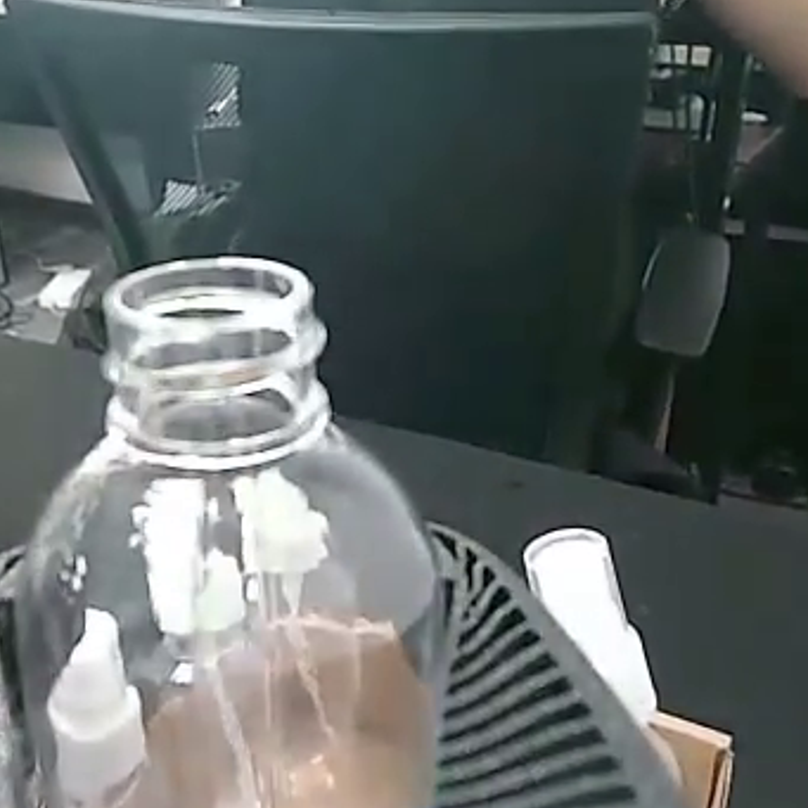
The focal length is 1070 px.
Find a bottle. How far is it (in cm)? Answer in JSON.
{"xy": [259, 560], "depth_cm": 11.0}
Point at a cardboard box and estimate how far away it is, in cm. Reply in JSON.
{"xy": [702, 749], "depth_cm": 27.9}
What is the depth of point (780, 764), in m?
0.346
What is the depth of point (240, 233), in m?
0.774
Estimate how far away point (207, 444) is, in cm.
11.0
